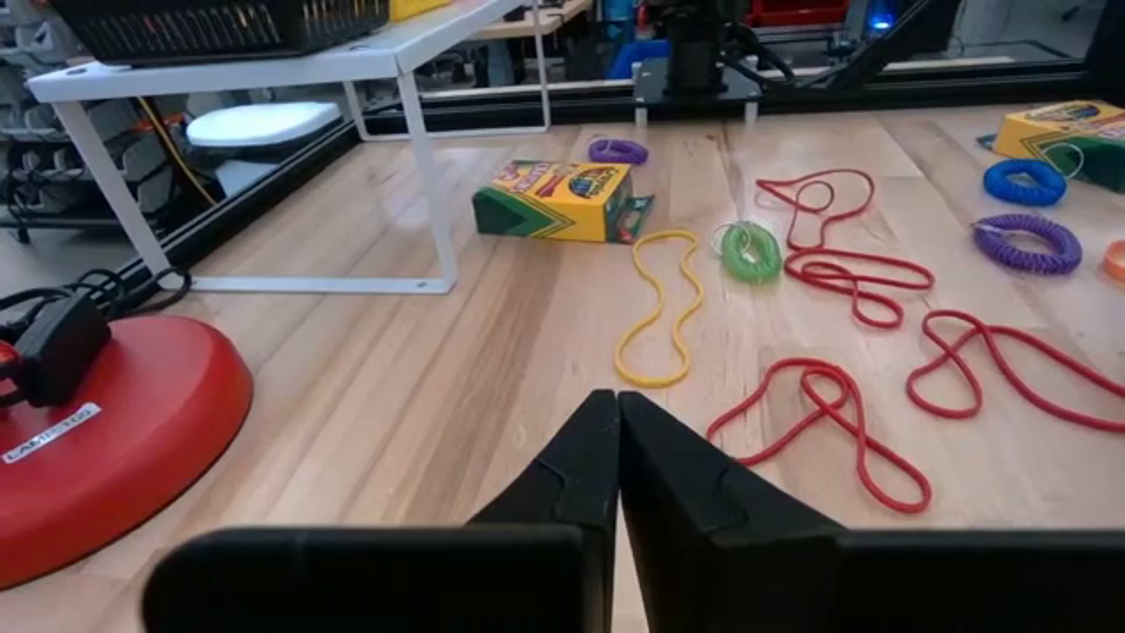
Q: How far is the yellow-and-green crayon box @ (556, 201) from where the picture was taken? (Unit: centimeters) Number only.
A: 37.5
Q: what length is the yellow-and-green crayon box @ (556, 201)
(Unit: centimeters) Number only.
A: 12.9
